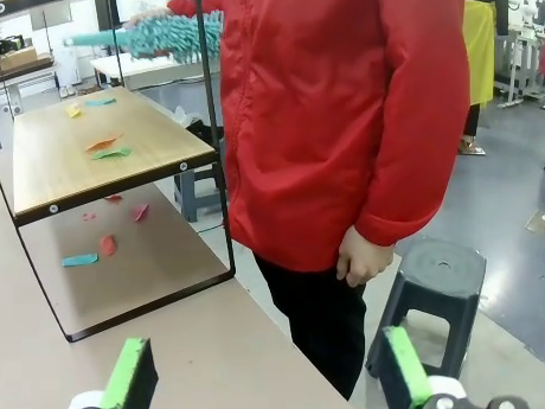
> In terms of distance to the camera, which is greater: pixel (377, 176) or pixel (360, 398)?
Pixel (360, 398).
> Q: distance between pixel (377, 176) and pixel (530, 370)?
1.170 meters.
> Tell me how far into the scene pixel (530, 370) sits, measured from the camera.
1.210 meters.
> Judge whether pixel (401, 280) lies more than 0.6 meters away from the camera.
Yep.
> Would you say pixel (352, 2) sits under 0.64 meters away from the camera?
Yep.
